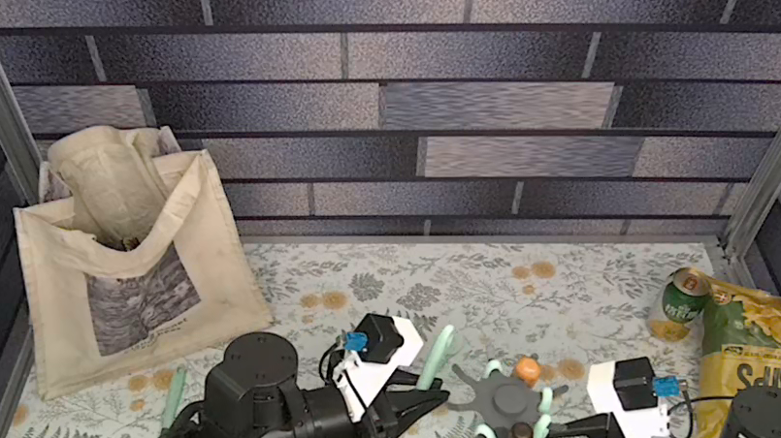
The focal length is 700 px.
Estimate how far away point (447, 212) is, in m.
1.236
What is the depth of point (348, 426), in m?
0.600
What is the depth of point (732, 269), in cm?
125.4
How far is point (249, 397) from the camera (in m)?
0.517
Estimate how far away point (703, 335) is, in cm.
104.8
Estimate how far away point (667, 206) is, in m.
1.234
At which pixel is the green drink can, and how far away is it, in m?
(688, 289), 1.022 m
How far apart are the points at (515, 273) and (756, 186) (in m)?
0.421
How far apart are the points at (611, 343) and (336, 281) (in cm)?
45.4
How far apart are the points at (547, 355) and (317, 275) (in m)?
0.396
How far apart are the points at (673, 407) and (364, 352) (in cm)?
24.8
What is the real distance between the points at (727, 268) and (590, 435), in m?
0.784
